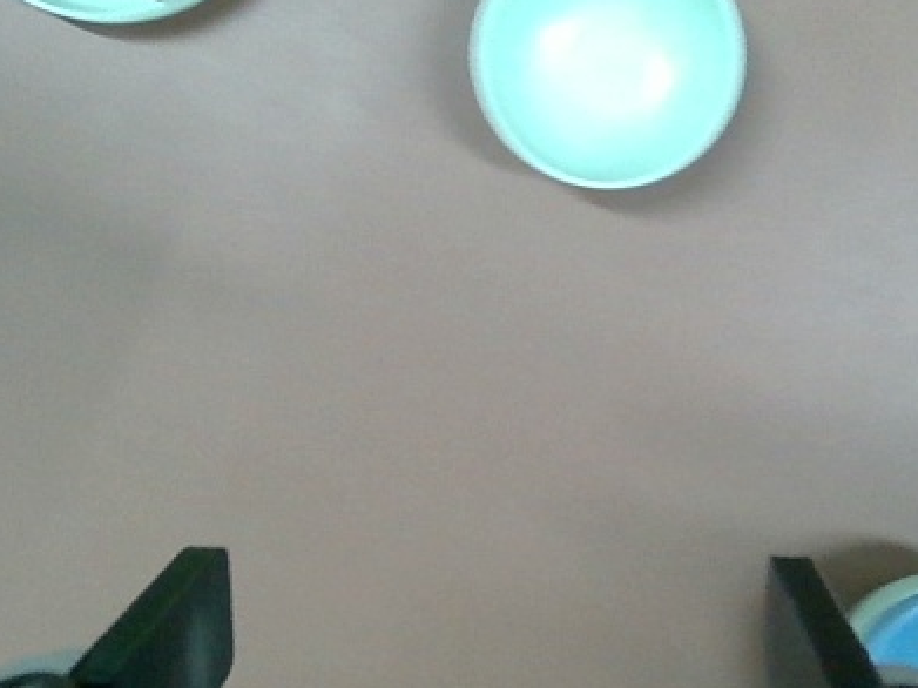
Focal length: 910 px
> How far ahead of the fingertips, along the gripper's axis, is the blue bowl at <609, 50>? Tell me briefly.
Approx. 14.0 inches.
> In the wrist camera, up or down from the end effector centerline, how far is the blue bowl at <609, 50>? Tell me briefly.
5.9 inches up.
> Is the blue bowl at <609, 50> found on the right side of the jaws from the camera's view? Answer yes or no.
yes
